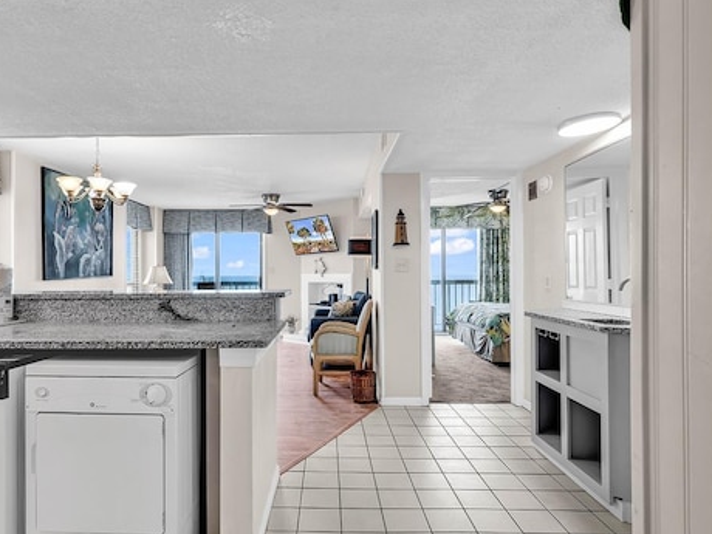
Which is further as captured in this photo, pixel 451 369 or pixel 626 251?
pixel 451 369

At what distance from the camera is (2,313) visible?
2.49 metres

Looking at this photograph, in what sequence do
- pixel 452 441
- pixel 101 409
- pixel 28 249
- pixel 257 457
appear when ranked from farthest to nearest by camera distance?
pixel 28 249, pixel 452 441, pixel 257 457, pixel 101 409

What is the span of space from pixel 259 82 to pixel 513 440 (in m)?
2.97

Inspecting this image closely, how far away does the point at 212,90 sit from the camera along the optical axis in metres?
2.53

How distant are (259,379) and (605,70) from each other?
213 centimetres

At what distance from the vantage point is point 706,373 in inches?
21.2

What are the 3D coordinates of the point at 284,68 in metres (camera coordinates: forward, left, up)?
(2.30, 0.34, 0.91)

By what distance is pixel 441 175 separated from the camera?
476 centimetres

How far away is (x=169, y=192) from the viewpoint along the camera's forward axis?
24.1 ft

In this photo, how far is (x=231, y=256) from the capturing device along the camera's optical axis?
9457mm

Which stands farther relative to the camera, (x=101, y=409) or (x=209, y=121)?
(x=209, y=121)

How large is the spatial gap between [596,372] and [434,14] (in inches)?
77.6

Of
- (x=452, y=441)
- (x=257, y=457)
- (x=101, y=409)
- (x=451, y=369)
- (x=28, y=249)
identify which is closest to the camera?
(x=101, y=409)

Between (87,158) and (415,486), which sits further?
(87,158)

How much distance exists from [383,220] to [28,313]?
3.05 m

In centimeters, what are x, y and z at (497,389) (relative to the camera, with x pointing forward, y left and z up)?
(531, -141, -124)

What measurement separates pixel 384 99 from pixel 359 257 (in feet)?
19.3

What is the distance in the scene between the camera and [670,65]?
1.95ft

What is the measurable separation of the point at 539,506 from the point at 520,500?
96 mm

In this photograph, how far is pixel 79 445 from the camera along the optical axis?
1.82m

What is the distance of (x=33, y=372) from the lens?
1.83m

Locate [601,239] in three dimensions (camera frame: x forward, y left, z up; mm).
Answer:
(3396, -1531, 174)
